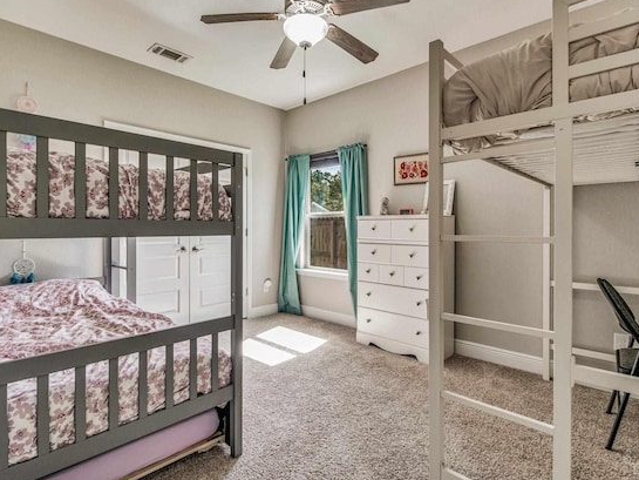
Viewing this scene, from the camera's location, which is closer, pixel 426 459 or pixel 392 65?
pixel 426 459

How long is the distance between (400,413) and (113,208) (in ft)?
6.44

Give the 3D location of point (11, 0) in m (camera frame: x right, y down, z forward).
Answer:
(-2.21, -1.72, 2.44)

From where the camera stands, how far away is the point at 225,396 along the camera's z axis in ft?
5.71

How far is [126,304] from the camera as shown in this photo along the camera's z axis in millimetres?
2566

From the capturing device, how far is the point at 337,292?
4205 millimetres

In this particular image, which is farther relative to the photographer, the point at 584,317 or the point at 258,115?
the point at 258,115

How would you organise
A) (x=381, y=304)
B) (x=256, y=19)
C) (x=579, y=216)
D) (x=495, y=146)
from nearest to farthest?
1. (x=495, y=146)
2. (x=256, y=19)
3. (x=579, y=216)
4. (x=381, y=304)

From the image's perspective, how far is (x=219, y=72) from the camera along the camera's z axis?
11.7 feet

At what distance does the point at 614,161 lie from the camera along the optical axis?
1.86 metres

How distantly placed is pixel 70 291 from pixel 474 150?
112 inches

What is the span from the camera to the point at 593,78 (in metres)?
1.09

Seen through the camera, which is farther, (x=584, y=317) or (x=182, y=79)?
(x=182, y=79)

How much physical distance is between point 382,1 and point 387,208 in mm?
1950

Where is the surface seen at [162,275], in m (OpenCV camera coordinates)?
(-1.67, 0.37, 3.67)

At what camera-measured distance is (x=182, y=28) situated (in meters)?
2.77

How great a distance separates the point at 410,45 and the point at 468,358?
2795 millimetres

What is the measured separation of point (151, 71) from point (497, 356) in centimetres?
425

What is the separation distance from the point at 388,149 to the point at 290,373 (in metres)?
2.42

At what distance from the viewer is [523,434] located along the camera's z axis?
1.93 m

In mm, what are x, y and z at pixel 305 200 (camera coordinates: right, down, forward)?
(-188, -523, 4538)

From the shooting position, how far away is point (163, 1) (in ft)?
7.97

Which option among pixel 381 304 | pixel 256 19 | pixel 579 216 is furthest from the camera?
pixel 381 304
